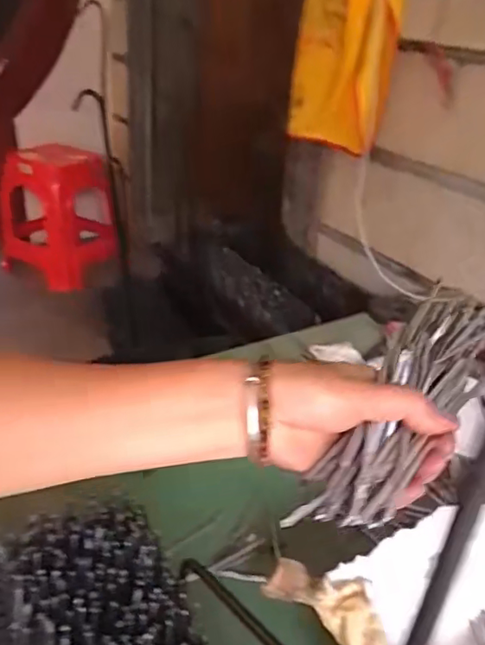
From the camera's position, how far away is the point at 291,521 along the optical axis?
303 millimetres

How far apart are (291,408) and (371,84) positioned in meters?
1.155

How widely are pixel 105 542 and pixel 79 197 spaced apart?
7.578ft

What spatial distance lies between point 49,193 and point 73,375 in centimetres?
238.0

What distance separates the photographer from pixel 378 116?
1.321m

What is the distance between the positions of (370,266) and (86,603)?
1.276m

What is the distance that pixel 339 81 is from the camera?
1308 millimetres

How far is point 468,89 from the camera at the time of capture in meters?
1.160

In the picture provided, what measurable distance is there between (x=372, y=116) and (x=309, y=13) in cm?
25.1

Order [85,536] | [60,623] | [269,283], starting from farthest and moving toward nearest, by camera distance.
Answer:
[269,283], [85,536], [60,623]

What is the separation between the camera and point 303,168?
5.060 feet

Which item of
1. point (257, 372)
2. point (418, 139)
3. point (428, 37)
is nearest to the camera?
point (257, 372)

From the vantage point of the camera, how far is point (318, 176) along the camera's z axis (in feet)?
4.912

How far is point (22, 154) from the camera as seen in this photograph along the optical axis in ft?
7.773

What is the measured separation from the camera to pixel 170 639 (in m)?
0.372

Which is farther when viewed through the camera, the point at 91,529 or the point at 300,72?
the point at 300,72

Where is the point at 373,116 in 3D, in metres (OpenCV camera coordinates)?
(0.300, -0.467, 1.328)

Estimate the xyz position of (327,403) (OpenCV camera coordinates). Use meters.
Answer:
(0.048, 0.046, 0.318)

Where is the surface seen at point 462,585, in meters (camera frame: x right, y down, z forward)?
(0.218, 0.262, 0.546)

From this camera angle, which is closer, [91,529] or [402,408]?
[402,408]

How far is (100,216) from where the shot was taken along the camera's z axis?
8.543 feet

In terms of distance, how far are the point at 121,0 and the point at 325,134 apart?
1.597 meters
